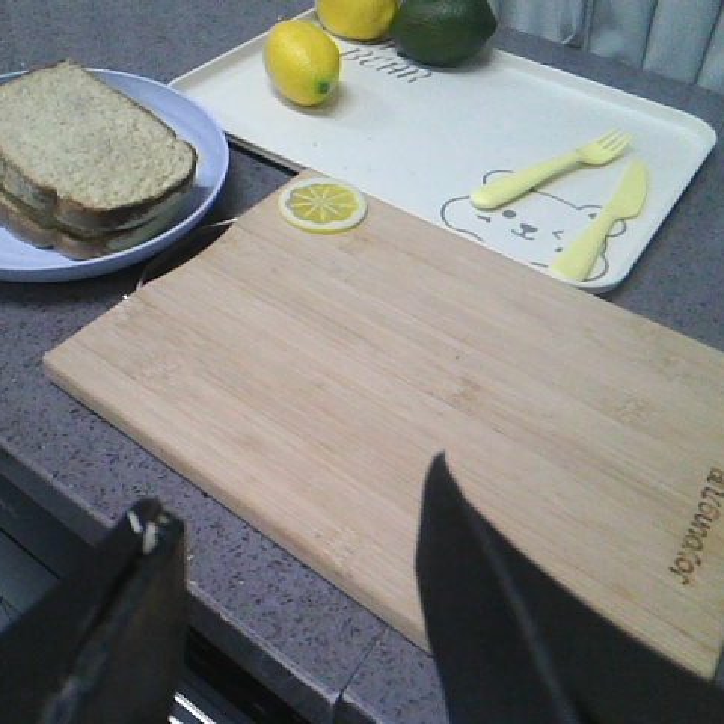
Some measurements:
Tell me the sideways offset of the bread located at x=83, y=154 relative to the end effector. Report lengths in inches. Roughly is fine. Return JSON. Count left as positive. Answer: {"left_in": 5}
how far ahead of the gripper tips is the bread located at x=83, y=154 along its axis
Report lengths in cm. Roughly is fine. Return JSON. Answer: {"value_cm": 37}
